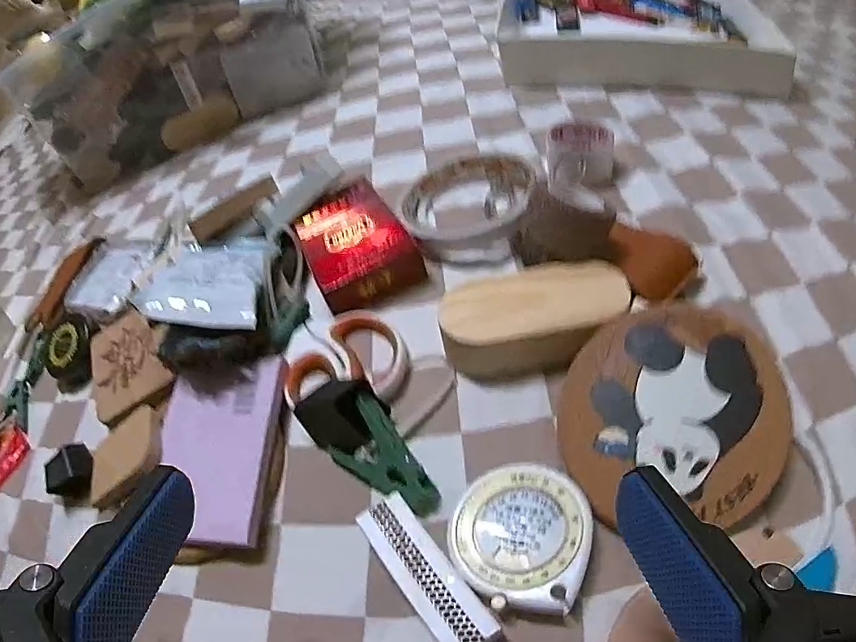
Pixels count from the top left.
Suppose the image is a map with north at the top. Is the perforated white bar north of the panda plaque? no
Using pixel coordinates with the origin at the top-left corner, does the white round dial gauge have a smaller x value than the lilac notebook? no
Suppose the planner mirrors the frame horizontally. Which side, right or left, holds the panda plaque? left
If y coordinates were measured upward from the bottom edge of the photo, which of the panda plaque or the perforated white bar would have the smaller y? the perforated white bar
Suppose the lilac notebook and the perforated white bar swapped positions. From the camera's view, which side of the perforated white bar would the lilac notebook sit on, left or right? right
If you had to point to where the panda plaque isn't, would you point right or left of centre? left
